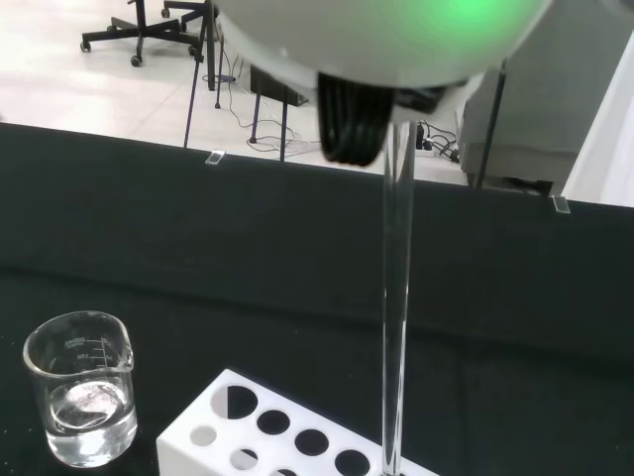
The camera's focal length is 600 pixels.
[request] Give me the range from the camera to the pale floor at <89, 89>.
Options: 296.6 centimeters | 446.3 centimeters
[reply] 296.6 centimeters
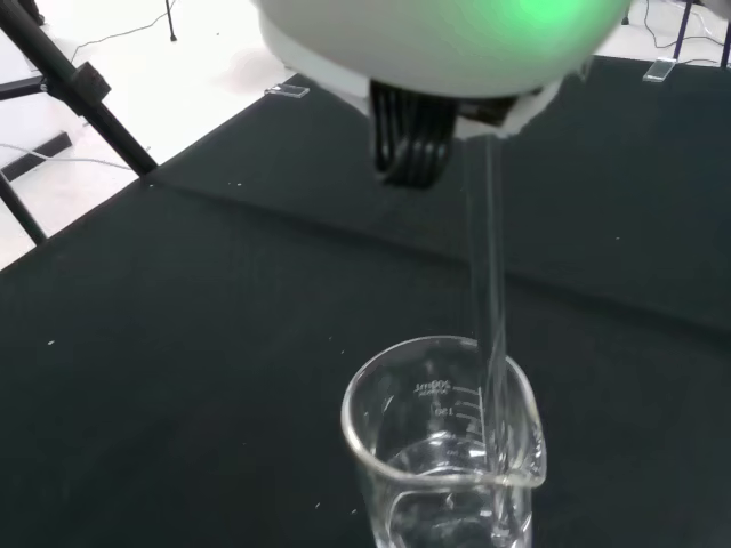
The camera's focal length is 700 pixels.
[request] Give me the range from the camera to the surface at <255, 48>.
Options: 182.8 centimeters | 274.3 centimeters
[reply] 274.3 centimeters
